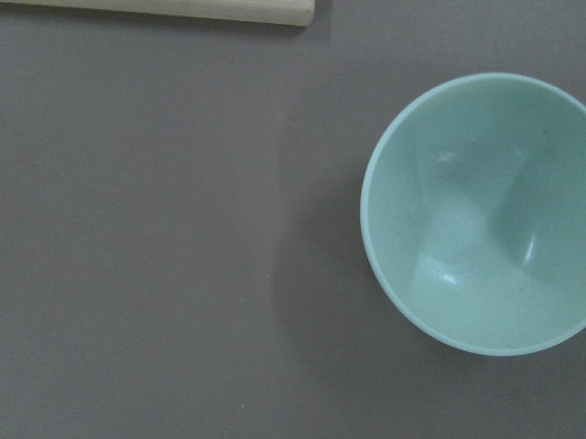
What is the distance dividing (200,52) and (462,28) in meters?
0.161

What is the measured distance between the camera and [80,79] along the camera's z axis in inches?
9.72

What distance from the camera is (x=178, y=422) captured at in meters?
0.240

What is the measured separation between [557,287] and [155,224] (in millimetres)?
224

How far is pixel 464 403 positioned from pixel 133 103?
0.262 metres

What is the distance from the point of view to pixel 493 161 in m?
0.252

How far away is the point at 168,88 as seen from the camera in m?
0.250

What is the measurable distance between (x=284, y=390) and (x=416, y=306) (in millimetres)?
91

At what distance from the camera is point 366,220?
19.7 cm

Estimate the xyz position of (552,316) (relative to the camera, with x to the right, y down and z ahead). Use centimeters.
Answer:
(13.2, 4.8, 21.6)

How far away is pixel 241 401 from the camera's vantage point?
242mm

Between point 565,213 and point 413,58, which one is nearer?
point 565,213

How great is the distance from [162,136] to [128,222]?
53mm

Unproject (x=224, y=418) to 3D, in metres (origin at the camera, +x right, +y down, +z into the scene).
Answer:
(-0.039, 0.111, 0.241)

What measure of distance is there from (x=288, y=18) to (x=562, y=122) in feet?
0.521

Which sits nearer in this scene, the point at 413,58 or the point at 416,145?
the point at 416,145

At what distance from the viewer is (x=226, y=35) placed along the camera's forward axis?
0.254 metres

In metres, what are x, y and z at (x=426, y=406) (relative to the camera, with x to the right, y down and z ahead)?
(0.078, 0.108, 0.249)

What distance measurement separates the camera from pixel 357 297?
25.0cm

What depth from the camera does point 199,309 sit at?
0.801 ft
